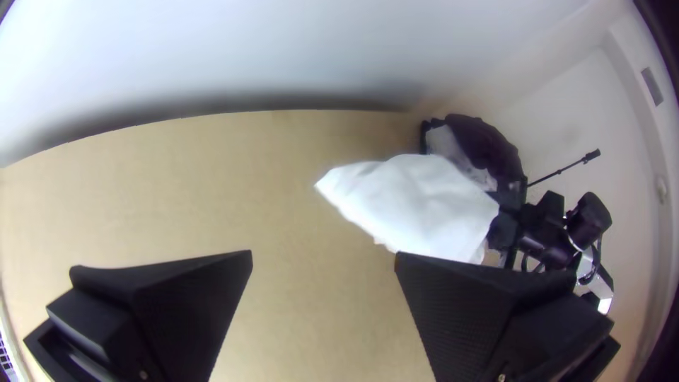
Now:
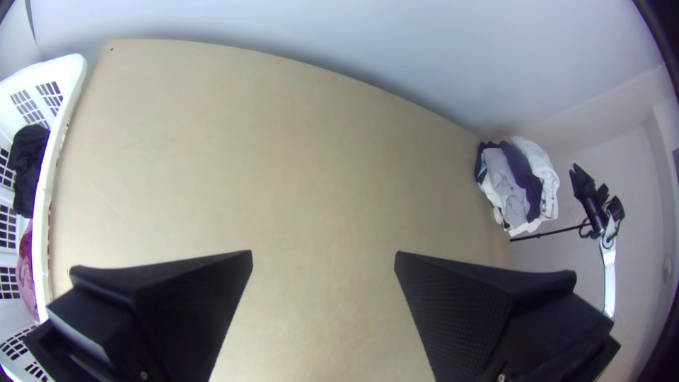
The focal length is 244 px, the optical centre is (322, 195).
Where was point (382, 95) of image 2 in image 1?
[274, 116]
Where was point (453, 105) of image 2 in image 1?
[380, 86]
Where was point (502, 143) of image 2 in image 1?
[448, 118]
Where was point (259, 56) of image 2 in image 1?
[116, 133]
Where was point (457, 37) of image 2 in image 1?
[357, 9]
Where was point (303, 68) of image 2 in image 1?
[165, 125]
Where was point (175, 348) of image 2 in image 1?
on the gripper
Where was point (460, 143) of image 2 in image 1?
[395, 133]
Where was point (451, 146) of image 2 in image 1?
[383, 141]
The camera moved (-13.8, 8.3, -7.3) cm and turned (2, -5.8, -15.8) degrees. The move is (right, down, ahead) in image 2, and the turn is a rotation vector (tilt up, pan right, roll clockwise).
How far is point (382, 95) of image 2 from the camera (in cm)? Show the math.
Match in image 1: (274, 116)
Lens distortion: too large to triangulate
Depth ≈ 50.3 cm
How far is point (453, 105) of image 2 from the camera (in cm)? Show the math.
Match in image 1: (380, 86)
Lens distortion: too large to triangulate
Depth ≈ 73.6 cm
